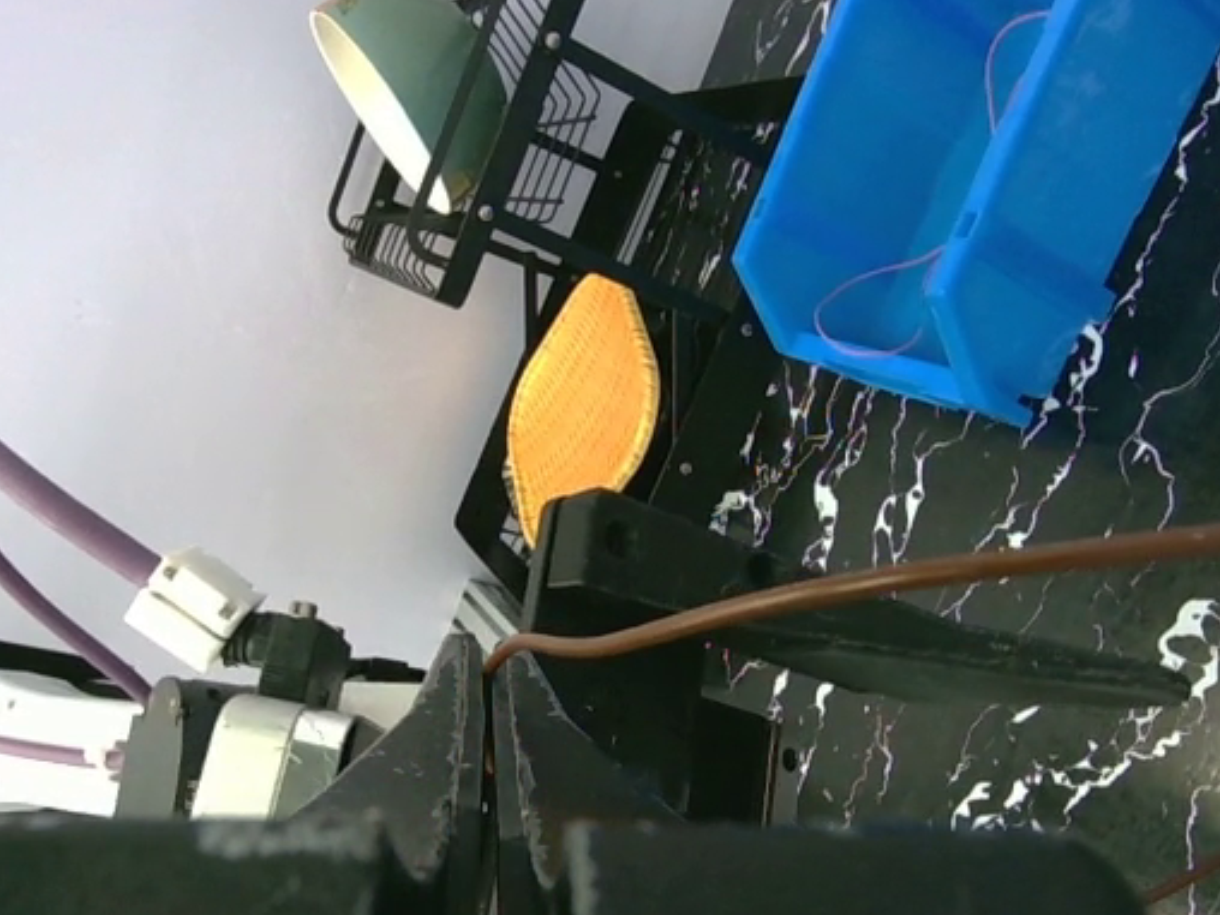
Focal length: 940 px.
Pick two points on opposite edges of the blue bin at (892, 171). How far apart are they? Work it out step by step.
Physical size ~ 17.4 cm
Opposite edges: (816, 67), (1144, 203)
Size in pixels = sqrt((1144 - 816)**2 + (203 - 67)**2) = 355 px
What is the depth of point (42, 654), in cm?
46.8
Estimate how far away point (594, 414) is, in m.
0.72
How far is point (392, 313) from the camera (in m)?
0.82
